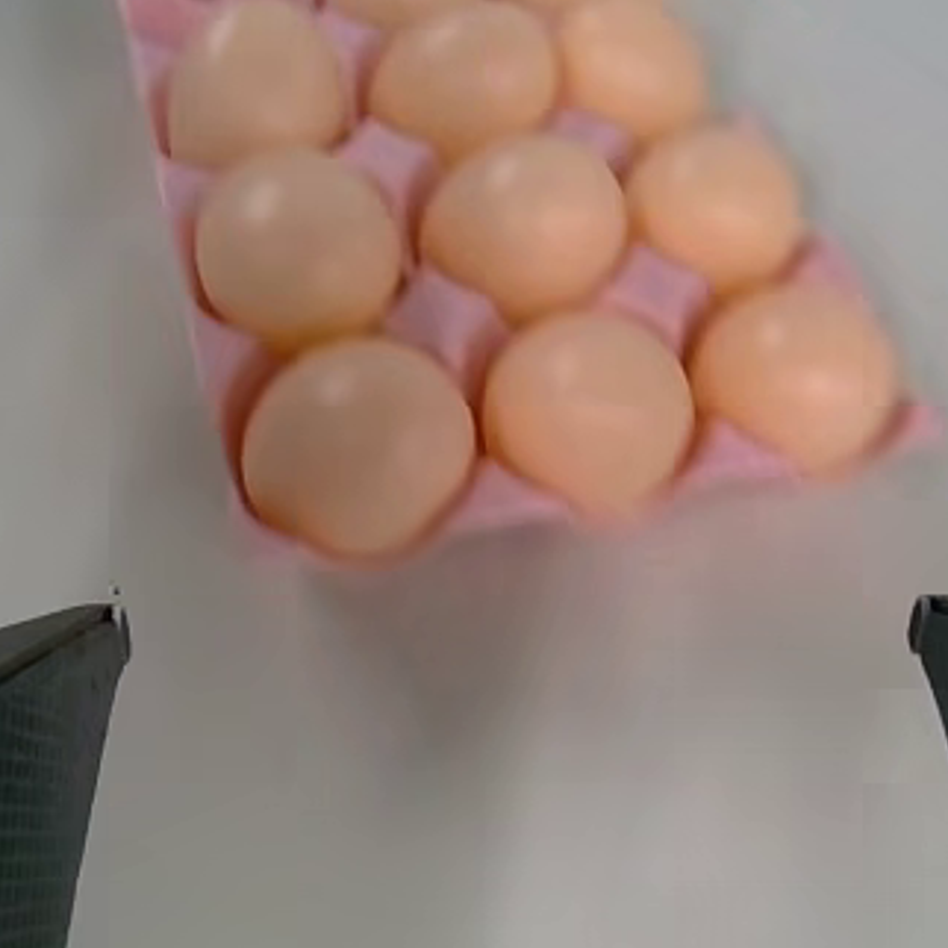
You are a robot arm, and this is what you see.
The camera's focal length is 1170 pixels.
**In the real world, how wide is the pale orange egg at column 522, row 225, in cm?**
3.5 cm.

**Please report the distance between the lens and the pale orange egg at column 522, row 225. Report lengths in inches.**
8.5 in.

